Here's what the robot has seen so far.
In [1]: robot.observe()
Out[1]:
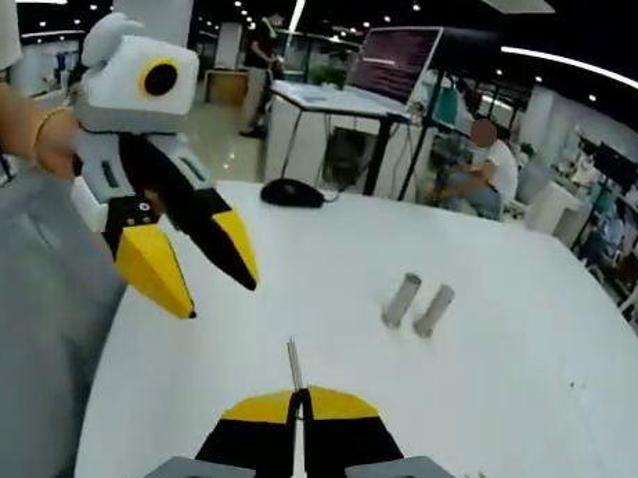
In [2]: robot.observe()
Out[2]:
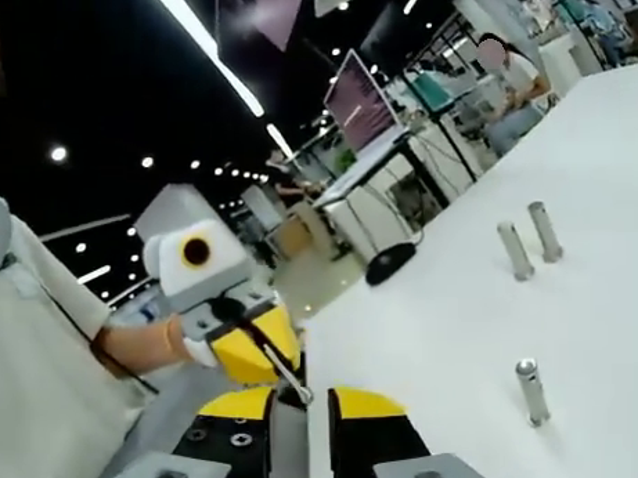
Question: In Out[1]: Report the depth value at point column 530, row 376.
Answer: 11.0 inches

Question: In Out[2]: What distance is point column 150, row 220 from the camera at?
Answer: 161.3 inches

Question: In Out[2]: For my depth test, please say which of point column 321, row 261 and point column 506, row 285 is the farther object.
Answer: point column 321, row 261

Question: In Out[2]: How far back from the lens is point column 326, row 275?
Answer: 140.7 inches

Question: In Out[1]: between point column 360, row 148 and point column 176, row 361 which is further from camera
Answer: point column 360, row 148

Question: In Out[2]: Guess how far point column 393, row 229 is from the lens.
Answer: 80.9 inches

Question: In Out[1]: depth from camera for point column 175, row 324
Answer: 9.7 inches

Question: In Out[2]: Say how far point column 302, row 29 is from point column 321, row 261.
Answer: 148.4 inches

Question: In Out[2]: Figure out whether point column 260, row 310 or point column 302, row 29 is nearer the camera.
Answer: point column 260, row 310

